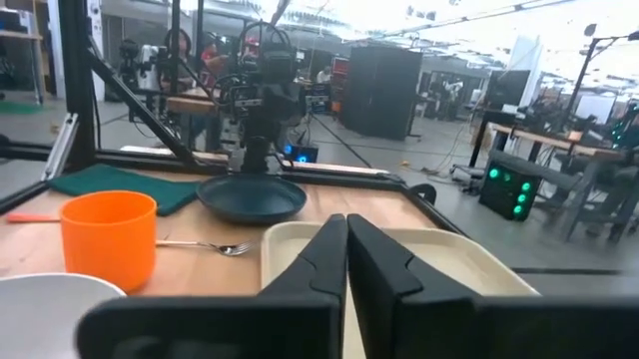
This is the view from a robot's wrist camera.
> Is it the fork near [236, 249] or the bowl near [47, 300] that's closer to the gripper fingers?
The bowl is the nearer one.
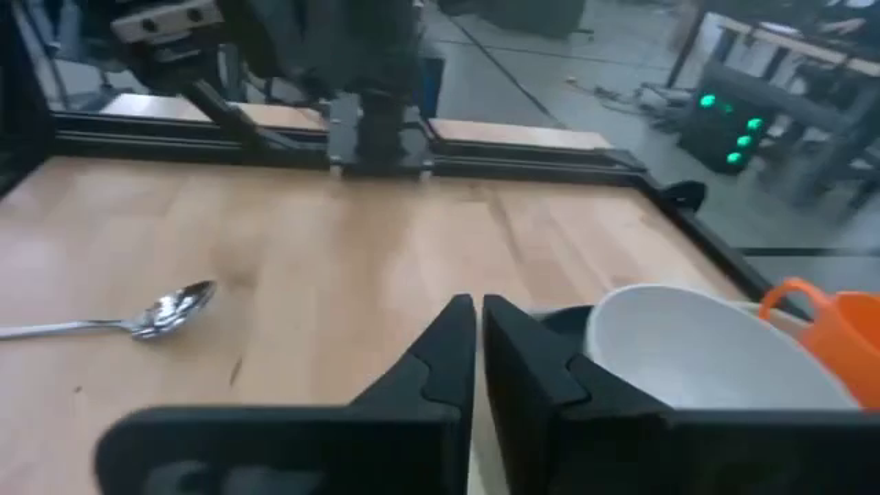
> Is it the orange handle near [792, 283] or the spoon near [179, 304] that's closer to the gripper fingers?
The spoon is the nearer one.
